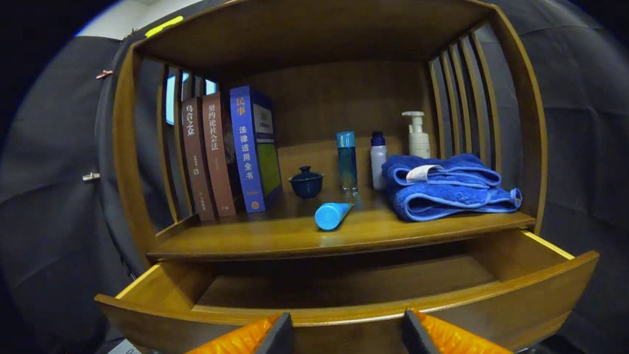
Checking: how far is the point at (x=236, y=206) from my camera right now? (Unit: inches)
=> Its depth is about 18.2 inches.
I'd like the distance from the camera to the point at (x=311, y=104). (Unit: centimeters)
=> It's about 59.0 centimeters away.
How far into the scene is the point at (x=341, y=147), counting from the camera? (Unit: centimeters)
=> The camera is 50.0 centimeters from the point at (x=341, y=147).
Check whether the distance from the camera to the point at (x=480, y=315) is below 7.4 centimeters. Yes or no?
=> no
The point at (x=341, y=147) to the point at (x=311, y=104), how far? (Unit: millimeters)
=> Looks like 178 millimeters.
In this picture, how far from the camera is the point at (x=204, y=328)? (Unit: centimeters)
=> Close to 13.2 centimeters.
